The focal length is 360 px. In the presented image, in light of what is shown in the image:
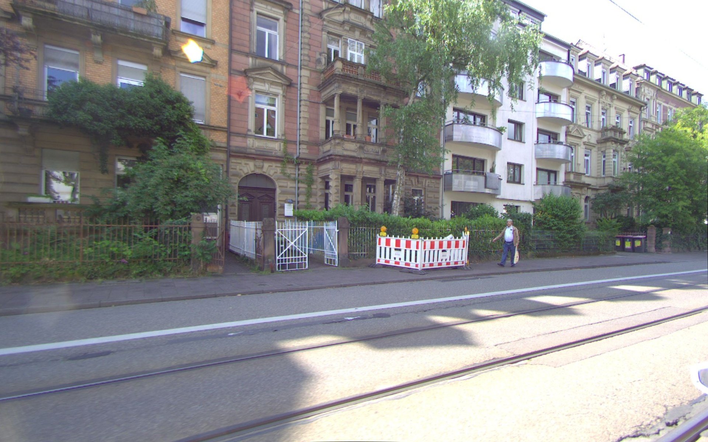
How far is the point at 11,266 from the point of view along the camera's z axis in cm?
792

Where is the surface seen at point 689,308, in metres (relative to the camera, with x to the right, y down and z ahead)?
(6.55, 1.60, 7.16)

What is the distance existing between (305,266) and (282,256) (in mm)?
789

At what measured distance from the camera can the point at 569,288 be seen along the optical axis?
357 inches

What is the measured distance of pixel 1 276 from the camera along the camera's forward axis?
7820 mm

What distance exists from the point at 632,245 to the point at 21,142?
32231 millimetres

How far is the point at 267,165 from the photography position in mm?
16894

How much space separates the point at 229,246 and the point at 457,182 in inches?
533

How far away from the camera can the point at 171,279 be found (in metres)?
8.53

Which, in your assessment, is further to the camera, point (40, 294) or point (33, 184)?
point (33, 184)

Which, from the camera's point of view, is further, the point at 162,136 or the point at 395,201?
the point at 395,201

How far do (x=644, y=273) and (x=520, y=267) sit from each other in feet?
12.9

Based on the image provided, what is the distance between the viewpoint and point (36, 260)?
828cm

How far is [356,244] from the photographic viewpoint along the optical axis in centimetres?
1248

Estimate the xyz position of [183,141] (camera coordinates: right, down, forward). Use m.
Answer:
(-6.51, -2.96, 13.62)

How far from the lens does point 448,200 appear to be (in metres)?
22.8

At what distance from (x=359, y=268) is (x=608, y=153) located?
30.0 meters

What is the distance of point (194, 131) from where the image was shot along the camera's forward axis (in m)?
13.8

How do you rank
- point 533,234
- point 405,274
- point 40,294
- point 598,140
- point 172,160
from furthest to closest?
point 598,140 > point 533,234 > point 172,160 > point 405,274 > point 40,294

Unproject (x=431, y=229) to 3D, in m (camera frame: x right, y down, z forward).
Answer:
(2.96, 0.21, 14.27)

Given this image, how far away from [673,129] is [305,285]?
31827 millimetres

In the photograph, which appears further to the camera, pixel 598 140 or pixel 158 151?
pixel 598 140

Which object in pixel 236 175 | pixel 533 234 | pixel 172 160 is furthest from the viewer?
pixel 533 234
